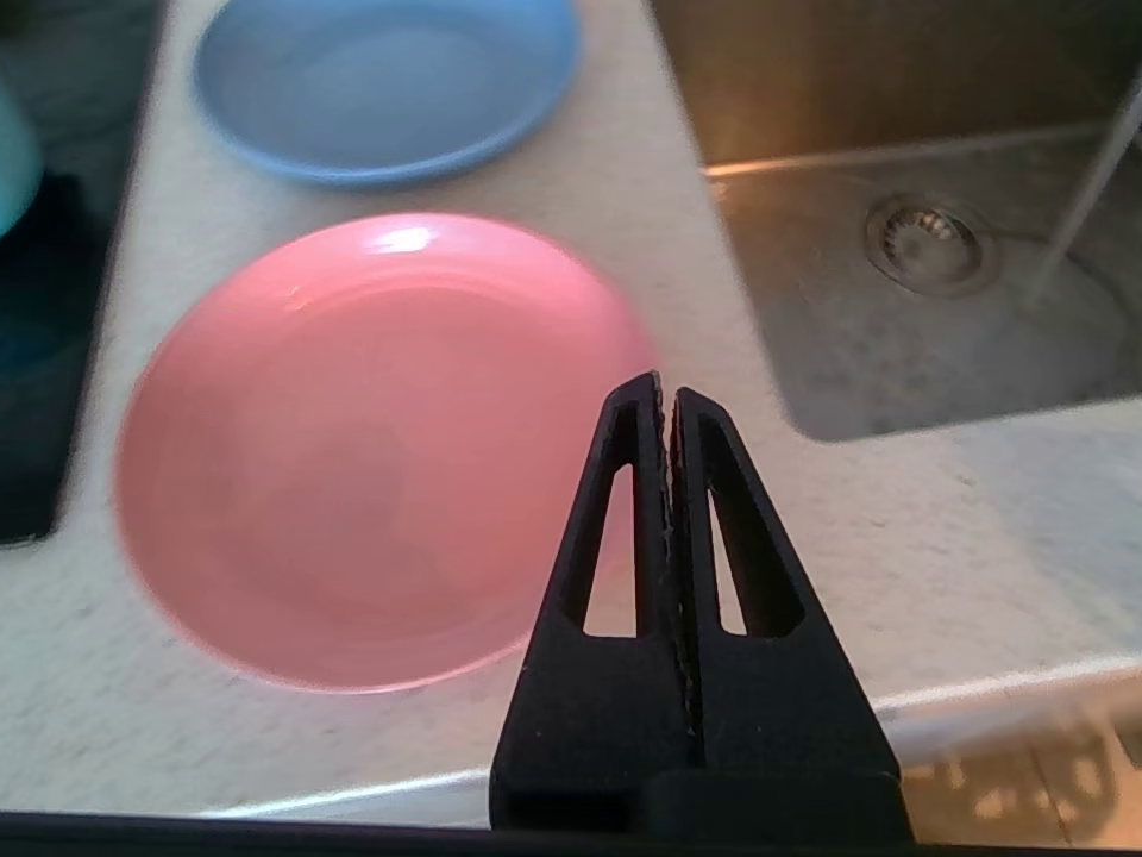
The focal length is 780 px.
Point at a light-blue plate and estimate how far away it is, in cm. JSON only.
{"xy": [366, 93], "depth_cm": 42.5}
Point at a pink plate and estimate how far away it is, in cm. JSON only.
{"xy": [366, 400], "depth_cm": 31.9}
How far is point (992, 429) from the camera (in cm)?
31.2
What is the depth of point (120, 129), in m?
0.412
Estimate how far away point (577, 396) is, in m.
0.313
